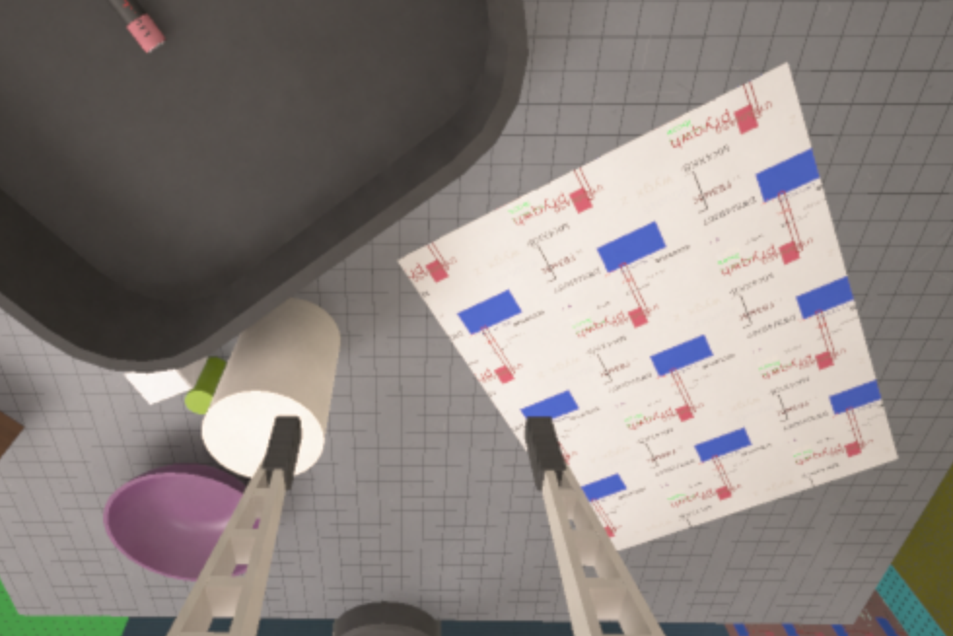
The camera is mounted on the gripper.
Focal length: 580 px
How far should the hand move laterally to line up with the sheet of paper at pixel <673, 318>?
Right 15.2 cm
Can you see if the bowl at pixel <174, 518> is left of the fingertips? Yes or no?
Yes
How far to go forward till I'm level with the sheet of paper at pixel <673, 318>?
About 15.8 cm
Gripper pointing at the cylinder at pixel <275, 384> with under 5 cm of offset from its axis? Yes or no?
No
Side offset from my fingertips to the bin at pixel <49, 92>?
Left 17.2 cm
Tell me the sideways offset of the cap at pixel <205, 386> relative to the end effector.
Left 11.6 cm
Forward gap along the gripper's axis between gripper tips and the bin at pixel <49, 92>?
About 15.5 cm
